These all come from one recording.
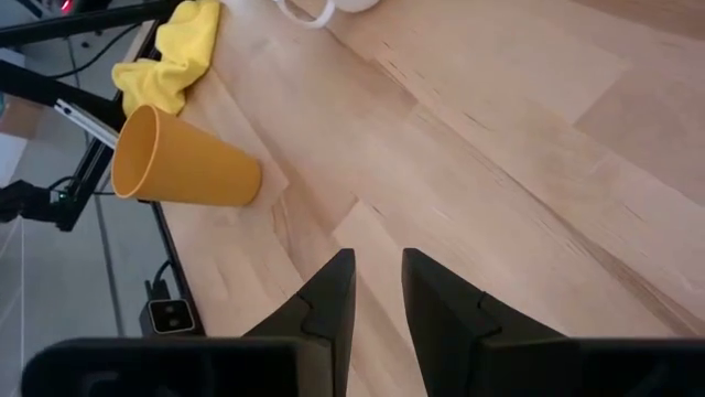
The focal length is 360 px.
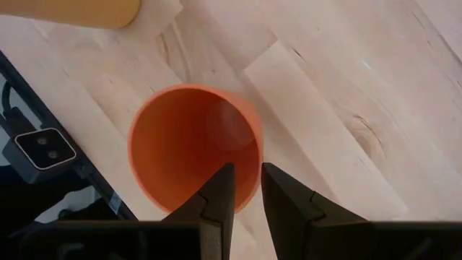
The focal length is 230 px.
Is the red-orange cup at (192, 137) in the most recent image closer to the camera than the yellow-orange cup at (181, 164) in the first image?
Yes
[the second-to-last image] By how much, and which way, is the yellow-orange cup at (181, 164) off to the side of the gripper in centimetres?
Left: 15.7 cm
